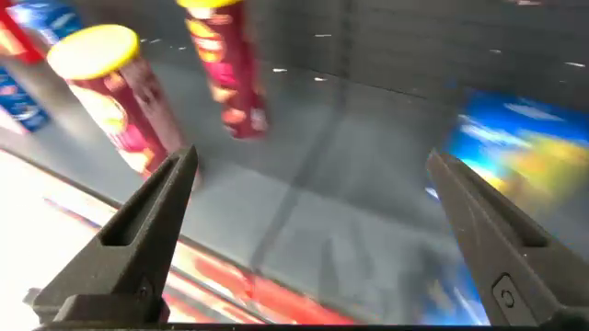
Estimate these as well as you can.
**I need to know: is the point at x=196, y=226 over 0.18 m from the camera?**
Yep

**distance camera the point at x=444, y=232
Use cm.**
I'd estimate 36.2 cm.

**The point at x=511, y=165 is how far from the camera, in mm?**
About 299 mm.

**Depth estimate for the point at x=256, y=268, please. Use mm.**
I'd say 347 mm.

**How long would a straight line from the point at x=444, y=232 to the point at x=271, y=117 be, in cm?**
Looks like 30.4 cm.

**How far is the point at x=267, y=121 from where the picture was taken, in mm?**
Depth: 496 mm.

